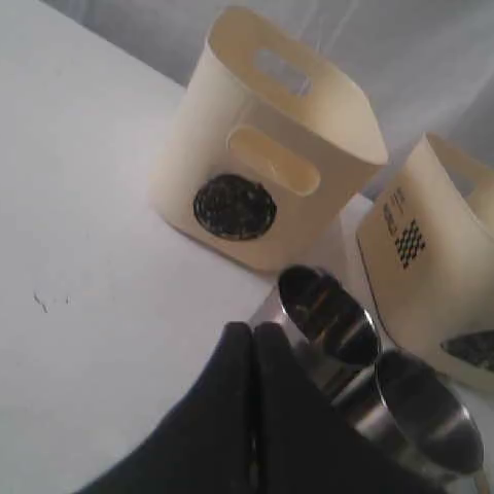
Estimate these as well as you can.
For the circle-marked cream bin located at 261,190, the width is 157 millimetres.
